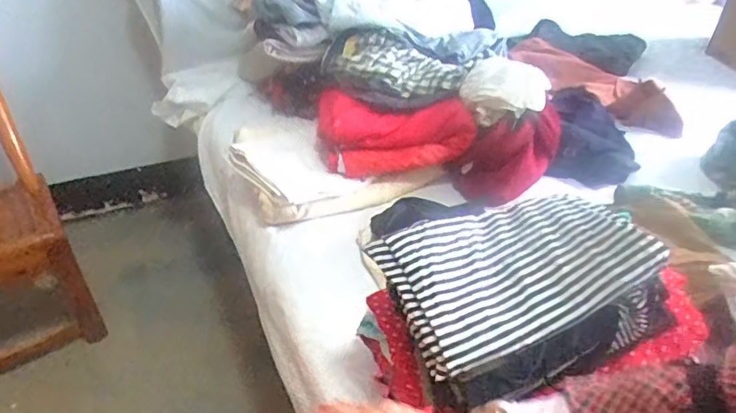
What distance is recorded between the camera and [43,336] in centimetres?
127.2

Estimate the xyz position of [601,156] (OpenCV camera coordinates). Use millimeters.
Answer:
(491, -106, 1124)

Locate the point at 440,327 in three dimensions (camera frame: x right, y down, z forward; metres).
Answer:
(0.064, 0.108, 0.474)

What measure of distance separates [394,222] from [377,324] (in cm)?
29.8

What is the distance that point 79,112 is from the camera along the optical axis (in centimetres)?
166.8

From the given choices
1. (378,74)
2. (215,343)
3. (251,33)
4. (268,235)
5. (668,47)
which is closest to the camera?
(268,235)

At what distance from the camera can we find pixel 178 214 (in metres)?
1.794

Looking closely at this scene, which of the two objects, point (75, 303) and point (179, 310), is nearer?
point (75, 303)

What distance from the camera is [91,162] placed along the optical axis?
174.4 centimetres

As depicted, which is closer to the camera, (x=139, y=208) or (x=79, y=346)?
(x=79, y=346)

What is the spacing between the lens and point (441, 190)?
101.3 cm

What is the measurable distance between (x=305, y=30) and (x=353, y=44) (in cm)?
12.4

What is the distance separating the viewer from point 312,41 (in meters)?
1.245

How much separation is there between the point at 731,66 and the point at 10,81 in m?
2.215

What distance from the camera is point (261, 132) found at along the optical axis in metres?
1.090

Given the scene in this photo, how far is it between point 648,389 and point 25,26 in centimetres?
181.2

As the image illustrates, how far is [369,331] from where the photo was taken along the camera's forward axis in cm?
60.2

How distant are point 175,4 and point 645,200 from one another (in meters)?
1.177

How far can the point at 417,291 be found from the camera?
0.498 metres

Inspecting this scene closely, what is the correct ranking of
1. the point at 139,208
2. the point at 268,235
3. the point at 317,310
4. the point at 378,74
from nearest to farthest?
the point at 317,310 < the point at 268,235 < the point at 378,74 < the point at 139,208

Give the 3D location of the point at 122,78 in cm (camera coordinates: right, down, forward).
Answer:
(-73.8, -38.6, 160.3)

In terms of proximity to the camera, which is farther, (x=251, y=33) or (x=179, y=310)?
(x=179, y=310)

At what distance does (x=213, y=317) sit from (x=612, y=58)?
1.364 metres
